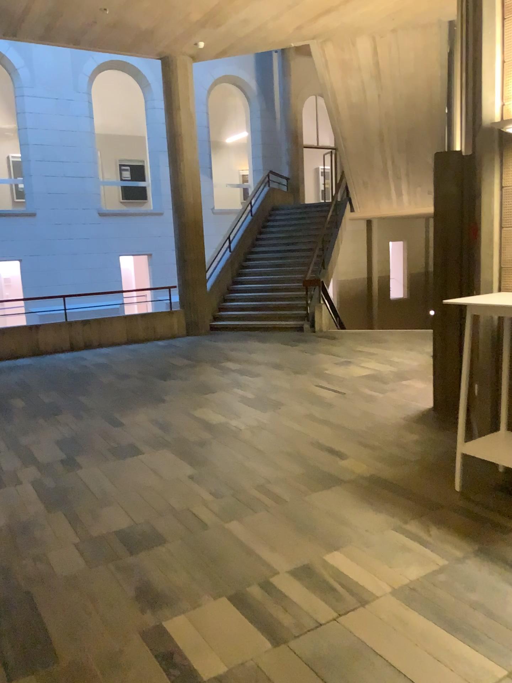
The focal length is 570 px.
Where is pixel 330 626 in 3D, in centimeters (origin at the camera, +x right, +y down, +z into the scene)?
(31, 118, 229)

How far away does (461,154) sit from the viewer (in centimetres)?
417

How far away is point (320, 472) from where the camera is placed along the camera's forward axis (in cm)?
386

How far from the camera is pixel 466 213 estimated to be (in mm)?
4254

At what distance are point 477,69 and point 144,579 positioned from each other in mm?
3629

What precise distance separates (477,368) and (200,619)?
2.32 meters

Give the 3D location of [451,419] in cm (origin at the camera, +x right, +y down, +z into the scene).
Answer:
(165, 71, 477)

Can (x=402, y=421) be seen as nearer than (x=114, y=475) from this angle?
No

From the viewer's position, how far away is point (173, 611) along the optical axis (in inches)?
96.0

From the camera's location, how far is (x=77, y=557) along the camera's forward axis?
9.51 feet

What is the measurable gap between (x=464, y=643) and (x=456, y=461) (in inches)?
56.7

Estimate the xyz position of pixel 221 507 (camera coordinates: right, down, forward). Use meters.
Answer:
(-0.20, 1.04, 3.41)

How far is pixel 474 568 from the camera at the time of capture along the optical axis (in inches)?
105

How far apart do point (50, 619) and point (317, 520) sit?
146 cm

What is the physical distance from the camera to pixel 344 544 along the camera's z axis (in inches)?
115

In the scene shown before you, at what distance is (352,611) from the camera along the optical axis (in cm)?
239

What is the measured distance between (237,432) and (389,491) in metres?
1.57

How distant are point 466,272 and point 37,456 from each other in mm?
3670

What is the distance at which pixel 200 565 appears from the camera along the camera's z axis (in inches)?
109
